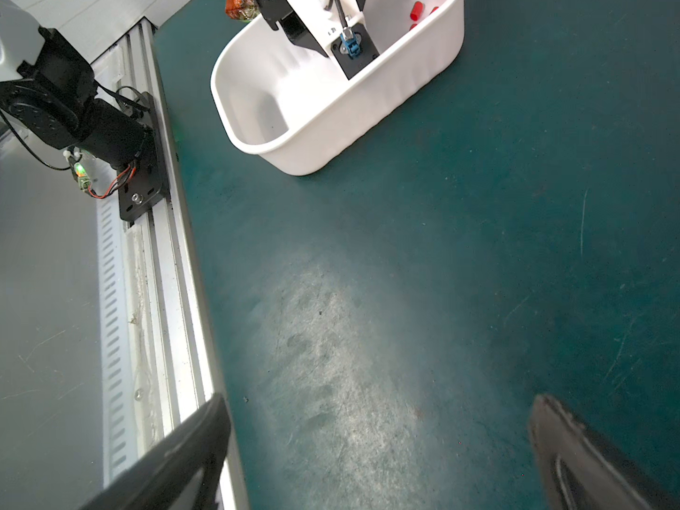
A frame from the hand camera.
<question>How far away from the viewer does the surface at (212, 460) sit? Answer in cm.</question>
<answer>About 9.0 cm.</answer>
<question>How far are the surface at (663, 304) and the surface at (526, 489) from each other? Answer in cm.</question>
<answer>Just about 13.6 cm.</answer>
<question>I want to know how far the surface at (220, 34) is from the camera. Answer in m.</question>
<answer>I'd say 0.505 m.</answer>
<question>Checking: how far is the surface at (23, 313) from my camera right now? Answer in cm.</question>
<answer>I'd say 47.1 cm.</answer>
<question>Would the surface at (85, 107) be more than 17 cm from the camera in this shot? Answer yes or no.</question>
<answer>Yes</answer>
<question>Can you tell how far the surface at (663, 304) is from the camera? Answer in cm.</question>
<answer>The depth is 17.9 cm.</answer>
